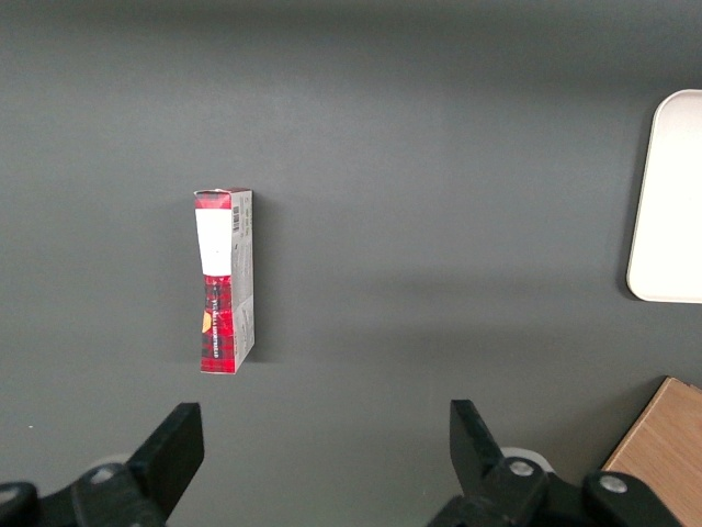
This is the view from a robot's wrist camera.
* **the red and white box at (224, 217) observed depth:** 43 cm.
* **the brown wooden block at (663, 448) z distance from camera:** 54 cm.
